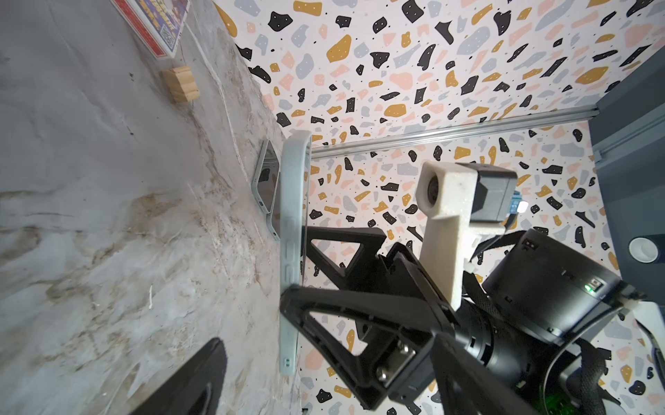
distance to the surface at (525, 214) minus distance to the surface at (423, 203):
0.57 m
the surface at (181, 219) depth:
0.25 m
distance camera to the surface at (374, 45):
0.48 m
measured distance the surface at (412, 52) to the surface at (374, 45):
0.09 m
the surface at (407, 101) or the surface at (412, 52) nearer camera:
the surface at (412, 52)
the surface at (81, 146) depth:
0.16 m
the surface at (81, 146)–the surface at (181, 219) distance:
0.10 m
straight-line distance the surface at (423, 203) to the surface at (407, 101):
0.58 m
